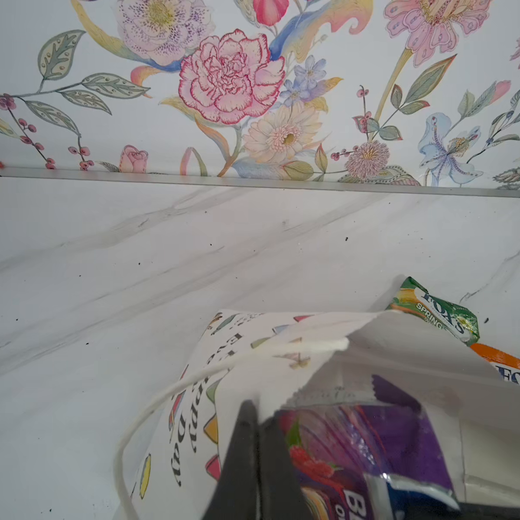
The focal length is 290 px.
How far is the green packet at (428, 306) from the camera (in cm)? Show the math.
True size ≈ 13.1 cm
Endpoints: (397, 292), (478, 329)
Size in the image = √((478 - 397)² + (329 - 292)²) = 89 px
Depth = focal length · true size / size in the image = 290 · 13.1 / 89 = 42.7 cm
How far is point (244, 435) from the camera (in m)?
0.077
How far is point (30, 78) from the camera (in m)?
0.395
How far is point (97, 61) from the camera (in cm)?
38.8
